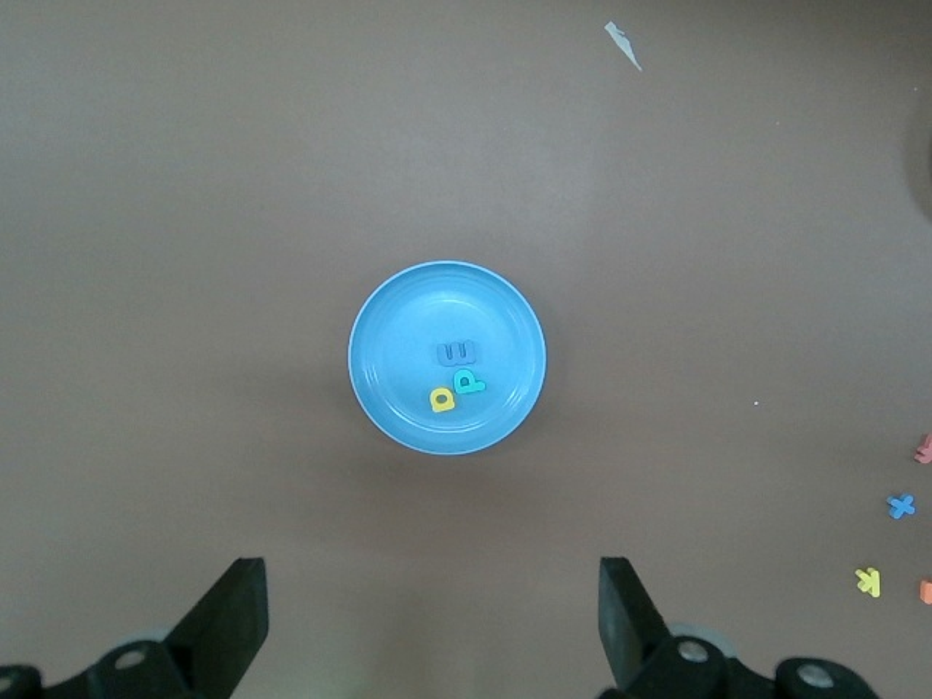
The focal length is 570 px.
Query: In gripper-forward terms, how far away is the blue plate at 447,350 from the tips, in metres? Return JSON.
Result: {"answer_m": 0.426}
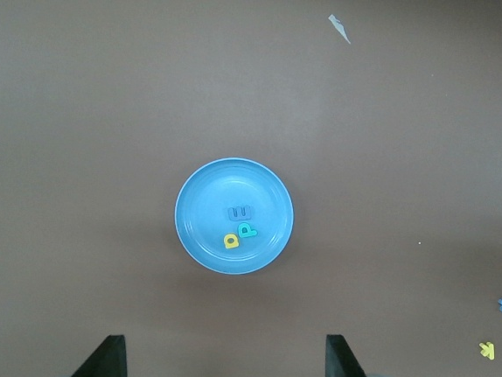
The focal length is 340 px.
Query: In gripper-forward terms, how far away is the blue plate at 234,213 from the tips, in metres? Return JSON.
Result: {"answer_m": 0.427}
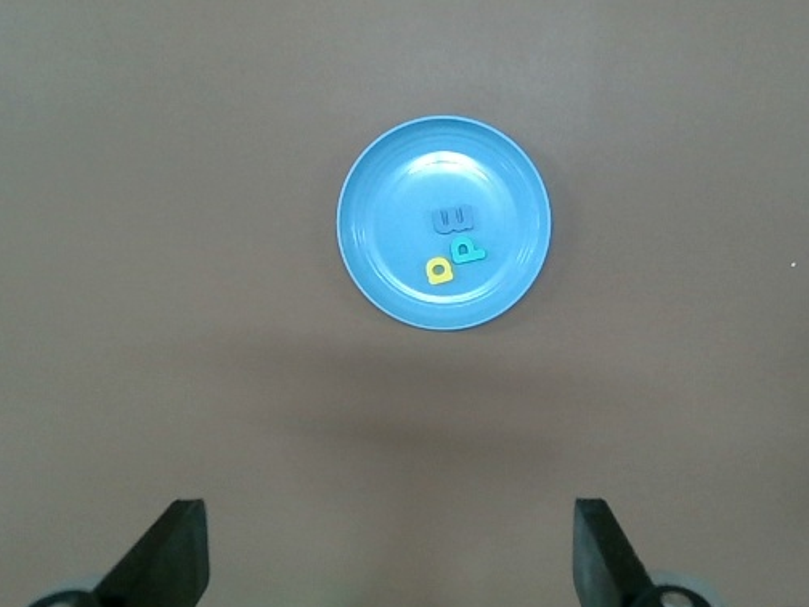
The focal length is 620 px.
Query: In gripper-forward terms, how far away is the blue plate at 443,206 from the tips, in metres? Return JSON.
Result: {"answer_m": 0.439}
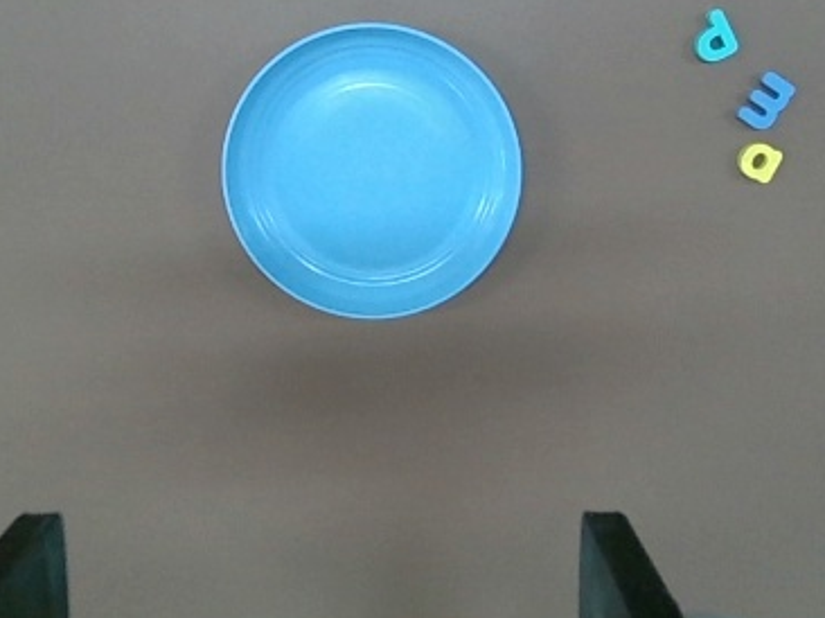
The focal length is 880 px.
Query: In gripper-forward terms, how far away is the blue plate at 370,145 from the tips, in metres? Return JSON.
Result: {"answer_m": 0.438}
